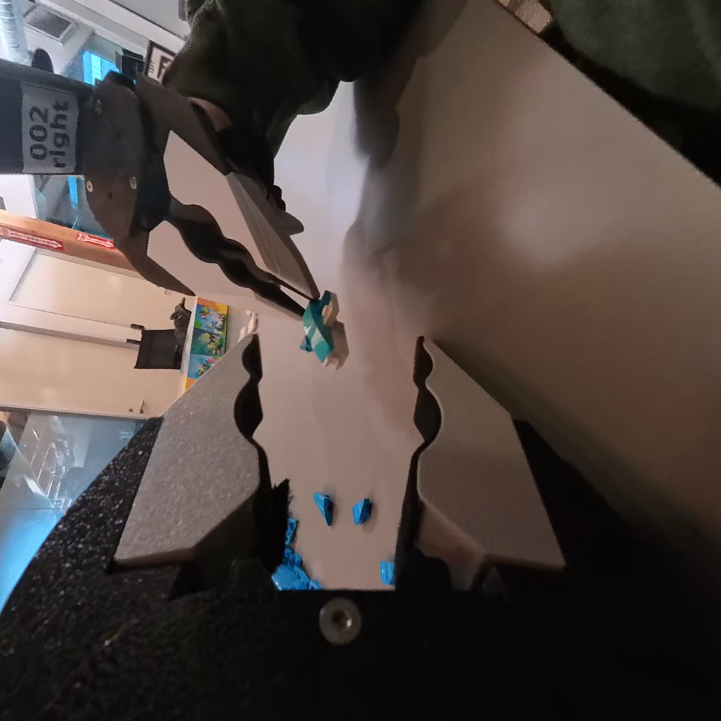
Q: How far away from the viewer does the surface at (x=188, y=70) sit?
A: Roughly 0.206 m.
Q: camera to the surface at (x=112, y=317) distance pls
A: Its depth is about 4.234 m.
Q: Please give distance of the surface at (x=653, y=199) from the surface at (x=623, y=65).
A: Estimated: 0.041 m.
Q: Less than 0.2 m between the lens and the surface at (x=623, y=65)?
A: yes
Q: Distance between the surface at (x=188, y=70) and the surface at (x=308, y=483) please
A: ~0.259 m
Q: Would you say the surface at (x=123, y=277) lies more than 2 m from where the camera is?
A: yes
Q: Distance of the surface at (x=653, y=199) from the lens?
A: Roughly 0.093 m from the viewpoint.
